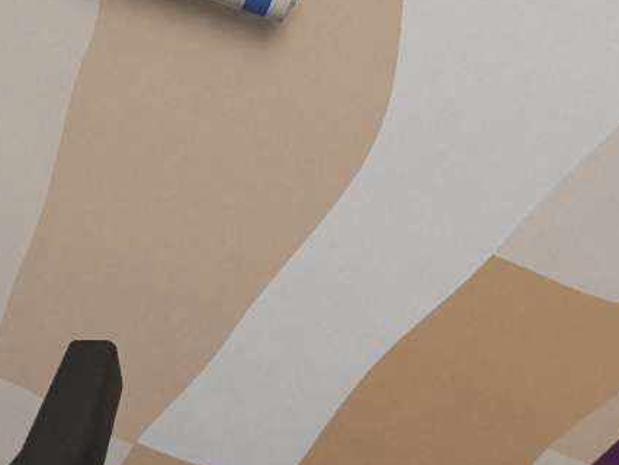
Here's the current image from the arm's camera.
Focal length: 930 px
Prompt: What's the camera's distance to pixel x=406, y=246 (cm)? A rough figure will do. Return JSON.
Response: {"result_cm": 23}

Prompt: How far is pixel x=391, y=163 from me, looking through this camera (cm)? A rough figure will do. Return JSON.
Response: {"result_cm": 22}

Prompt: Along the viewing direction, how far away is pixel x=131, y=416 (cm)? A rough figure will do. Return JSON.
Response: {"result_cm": 26}

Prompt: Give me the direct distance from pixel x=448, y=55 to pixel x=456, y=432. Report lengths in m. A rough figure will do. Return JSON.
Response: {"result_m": 0.12}

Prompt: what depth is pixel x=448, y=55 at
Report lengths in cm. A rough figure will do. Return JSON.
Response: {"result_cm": 20}

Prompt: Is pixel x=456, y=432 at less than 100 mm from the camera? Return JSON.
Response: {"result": false}

